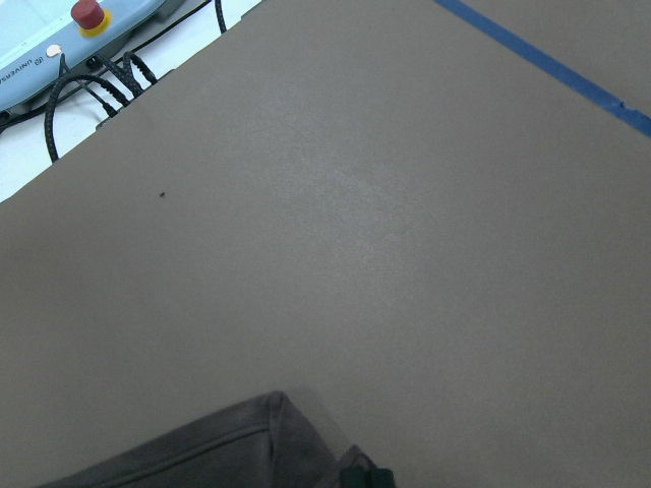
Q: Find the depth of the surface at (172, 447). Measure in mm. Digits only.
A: 222
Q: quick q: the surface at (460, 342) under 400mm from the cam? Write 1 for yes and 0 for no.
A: 1
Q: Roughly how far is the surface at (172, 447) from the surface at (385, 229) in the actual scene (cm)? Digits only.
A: 14.9
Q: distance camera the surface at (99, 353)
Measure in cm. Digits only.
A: 25.0
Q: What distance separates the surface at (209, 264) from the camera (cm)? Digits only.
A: 25.9
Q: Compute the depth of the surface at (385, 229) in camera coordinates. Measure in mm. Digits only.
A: 247
